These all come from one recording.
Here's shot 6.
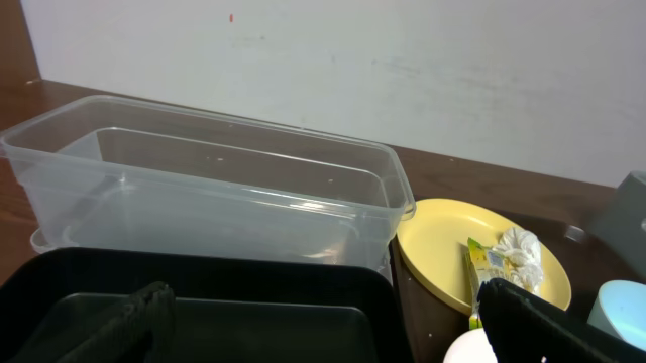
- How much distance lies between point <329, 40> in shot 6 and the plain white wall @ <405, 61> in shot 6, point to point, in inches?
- It's about 5.1 inches.
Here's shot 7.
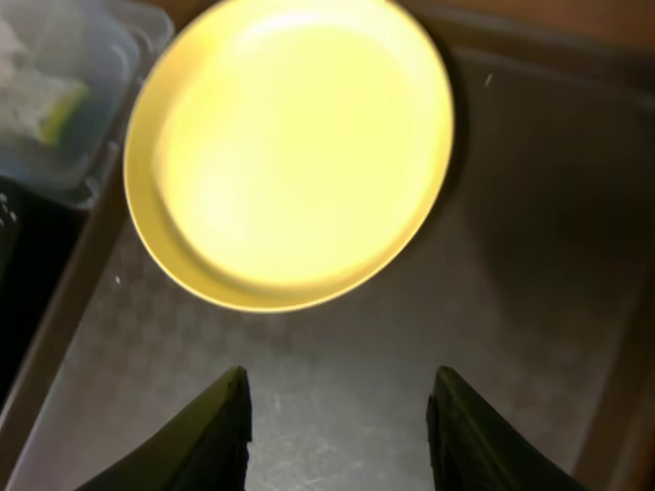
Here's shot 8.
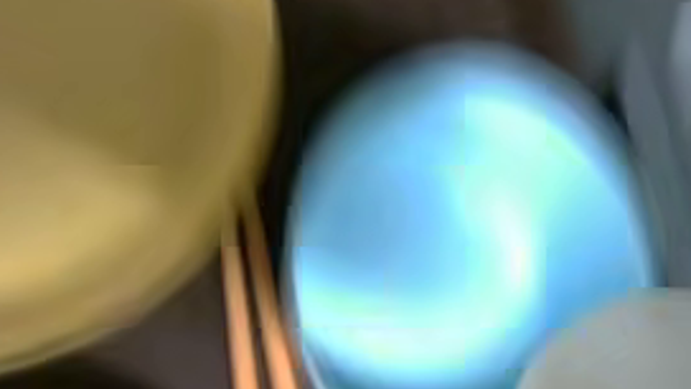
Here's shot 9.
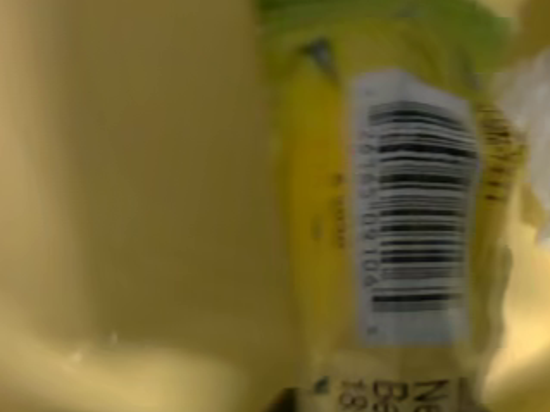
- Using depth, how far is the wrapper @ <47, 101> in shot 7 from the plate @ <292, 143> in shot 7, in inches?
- Looks like 6.1 inches.
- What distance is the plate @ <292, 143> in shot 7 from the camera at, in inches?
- Depth: 9.8 inches.
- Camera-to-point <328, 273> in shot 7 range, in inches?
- Approximately 9.0 inches.
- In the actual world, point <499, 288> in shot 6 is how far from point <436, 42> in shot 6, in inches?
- Looks like 20.5 inches.
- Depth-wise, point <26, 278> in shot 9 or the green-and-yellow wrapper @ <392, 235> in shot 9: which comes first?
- The closer one is the green-and-yellow wrapper @ <392, 235> in shot 9.
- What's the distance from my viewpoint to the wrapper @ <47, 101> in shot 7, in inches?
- The depth is 10.7 inches.
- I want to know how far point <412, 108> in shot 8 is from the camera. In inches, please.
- I'd estimate 9.5 inches.
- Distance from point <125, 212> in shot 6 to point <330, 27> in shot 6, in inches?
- That's roughly 16.2 inches.
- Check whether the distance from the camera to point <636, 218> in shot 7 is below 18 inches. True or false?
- True.
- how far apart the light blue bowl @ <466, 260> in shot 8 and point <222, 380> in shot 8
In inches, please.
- Around 3.5 inches, point to point.
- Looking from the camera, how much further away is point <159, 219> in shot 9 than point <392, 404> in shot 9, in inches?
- 1.7 inches farther.
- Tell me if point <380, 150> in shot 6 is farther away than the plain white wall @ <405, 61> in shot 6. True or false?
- False.
